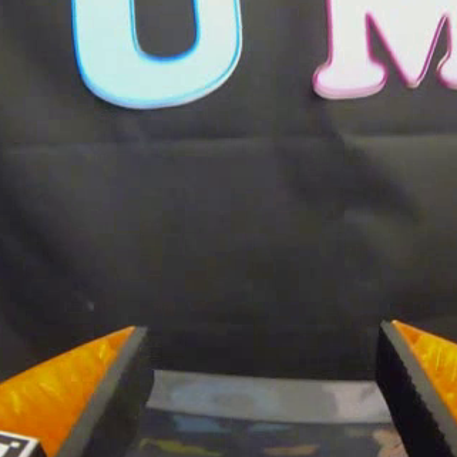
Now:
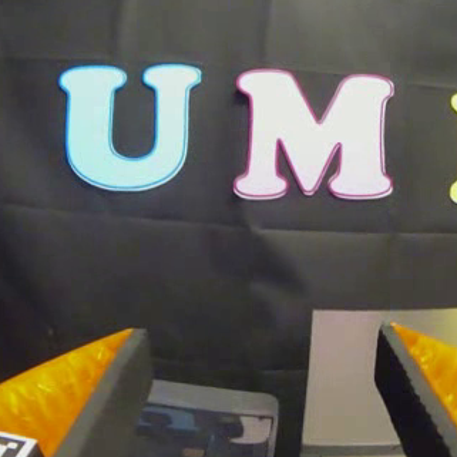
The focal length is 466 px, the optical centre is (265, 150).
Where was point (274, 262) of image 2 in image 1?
[374, 182]
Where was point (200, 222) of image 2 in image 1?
[270, 137]
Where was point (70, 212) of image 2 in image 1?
[94, 146]
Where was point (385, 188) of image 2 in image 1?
out of view
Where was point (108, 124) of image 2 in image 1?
[130, 20]
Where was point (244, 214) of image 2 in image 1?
[330, 119]
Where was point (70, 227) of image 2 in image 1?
[96, 165]
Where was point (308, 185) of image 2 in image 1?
[412, 73]
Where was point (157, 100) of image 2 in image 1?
out of view
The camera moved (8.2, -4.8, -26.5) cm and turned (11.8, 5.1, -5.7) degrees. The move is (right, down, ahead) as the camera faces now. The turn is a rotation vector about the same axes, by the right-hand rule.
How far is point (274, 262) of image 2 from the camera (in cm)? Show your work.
In image 1: (374, 182)
Lens distortion: too large to triangulate
Depth ≈ 99.4 cm
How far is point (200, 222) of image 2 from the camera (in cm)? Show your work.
In image 1: (270, 137)
Lens distortion: too large to triangulate
Depth ≈ 99.3 cm
